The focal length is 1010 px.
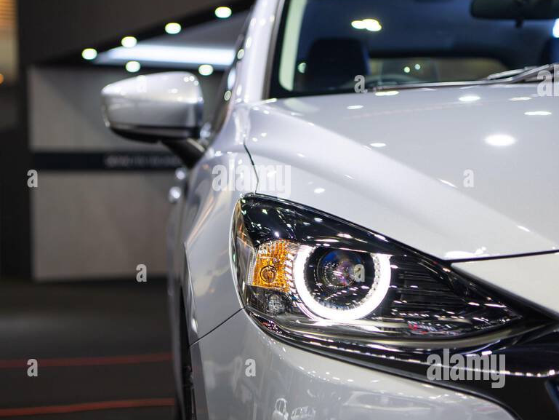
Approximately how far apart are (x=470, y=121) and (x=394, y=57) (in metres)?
1.23

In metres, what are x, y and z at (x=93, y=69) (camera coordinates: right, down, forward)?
(-3.14, -2.36, 17.01)

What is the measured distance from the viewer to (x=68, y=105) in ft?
55.5

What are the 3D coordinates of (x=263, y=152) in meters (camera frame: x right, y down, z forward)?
(-0.03, -0.11, 2.01)

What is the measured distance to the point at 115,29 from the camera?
546 inches

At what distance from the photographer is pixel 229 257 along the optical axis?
1793 millimetres

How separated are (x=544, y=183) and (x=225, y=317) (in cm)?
58

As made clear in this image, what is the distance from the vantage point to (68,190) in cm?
1696

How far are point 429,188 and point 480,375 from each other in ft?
1.14

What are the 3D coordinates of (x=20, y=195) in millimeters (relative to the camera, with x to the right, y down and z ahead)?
(-4417, -248, 17182)

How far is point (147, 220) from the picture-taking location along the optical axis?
1758 centimetres

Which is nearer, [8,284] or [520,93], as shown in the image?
[520,93]

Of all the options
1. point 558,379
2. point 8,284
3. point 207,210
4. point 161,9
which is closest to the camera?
point 558,379

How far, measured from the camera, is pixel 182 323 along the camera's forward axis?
2.40 m

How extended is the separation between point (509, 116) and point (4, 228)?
55.8ft

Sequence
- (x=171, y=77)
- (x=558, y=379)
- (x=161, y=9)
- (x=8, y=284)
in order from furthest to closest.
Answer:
(x=8, y=284), (x=161, y=9), (x=171, y=77), (x=558, y=379)

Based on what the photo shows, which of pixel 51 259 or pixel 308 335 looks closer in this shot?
pixel 308 335

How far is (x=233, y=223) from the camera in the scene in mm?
1834

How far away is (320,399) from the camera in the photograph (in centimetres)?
149

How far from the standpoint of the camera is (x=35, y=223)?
16737 millimetres

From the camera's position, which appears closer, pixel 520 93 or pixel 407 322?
pixel 407 322

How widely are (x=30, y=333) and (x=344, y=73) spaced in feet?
21.5

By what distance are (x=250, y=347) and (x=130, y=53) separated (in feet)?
47.4
